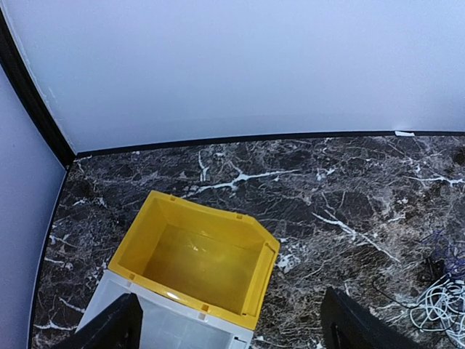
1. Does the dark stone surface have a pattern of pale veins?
Yes, pale veins run across the dark stone surface.
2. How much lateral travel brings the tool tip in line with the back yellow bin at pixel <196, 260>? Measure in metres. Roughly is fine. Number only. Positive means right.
-0.05
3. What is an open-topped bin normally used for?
Holding or sorting items
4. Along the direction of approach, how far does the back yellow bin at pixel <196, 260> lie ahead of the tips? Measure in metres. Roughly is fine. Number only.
0.20
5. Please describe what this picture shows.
The picture shows an empty yellow bin beside a white object on a dark, white-veined stone surface, with a plain pale wall behind, a tangle of thin cables at the right, and dark gripper fingers at the lower edge.
